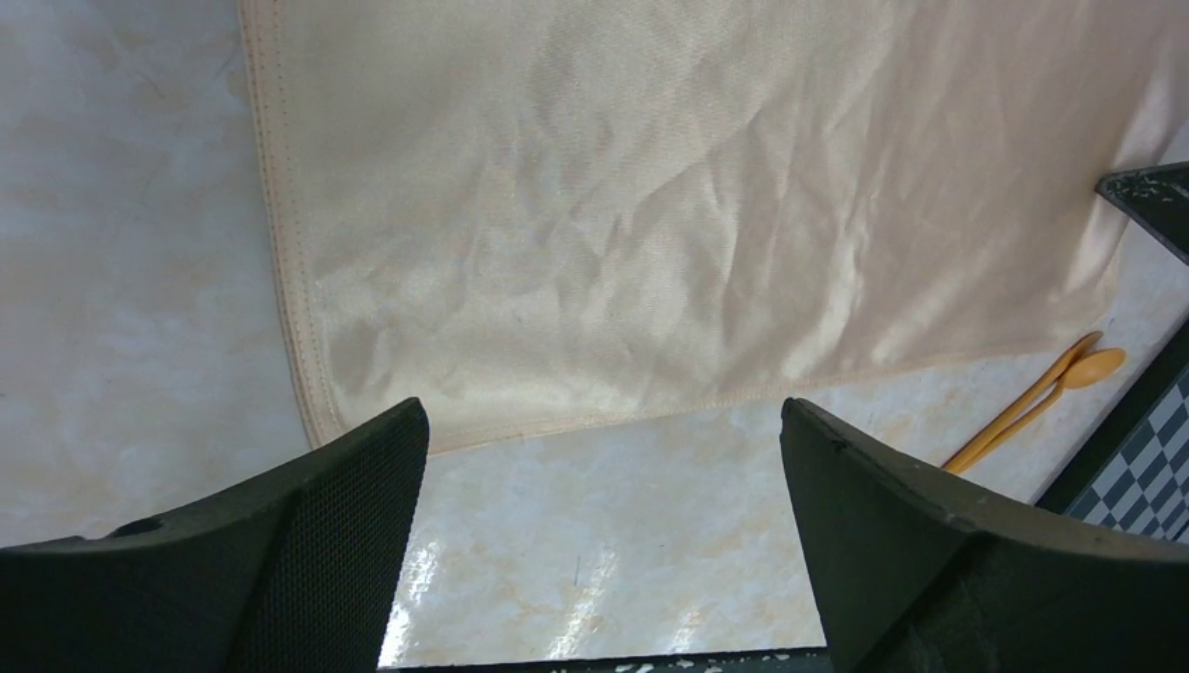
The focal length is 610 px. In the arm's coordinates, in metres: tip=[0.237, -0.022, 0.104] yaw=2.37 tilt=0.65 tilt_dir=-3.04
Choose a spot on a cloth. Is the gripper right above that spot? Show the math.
Cloth: at (637, 209)
Spot straight below the gripper: (495, 304)
Error right in the image ≈ 0.058 m
Error up in the image ≈ 0.031 m
Image right, in the arm's axes = (cos(yaw), sin(yaw)) = (cos(2.37), sin(2.37)) = (-0.717, 0.697)
Image up, in the arm's axes = (-sin(yaw), cos(yaw)) = (-0.697, -0.717)
Move = error right × image right + error up × image up = 0.058 × (-0.717, 0.697) + 0.031 × (-0.697, -0.717) = (-0.063, 0.018) m
New position = tip + move = (0.237, -0.022) + (-0.063, 0.018) = (0.174, -0.004) m
Distance to move = √((-0.063)² + 0.018²) = 0.066 m
Lined up (within 0.02 m)? 0.066 ≥ 0.02, so no
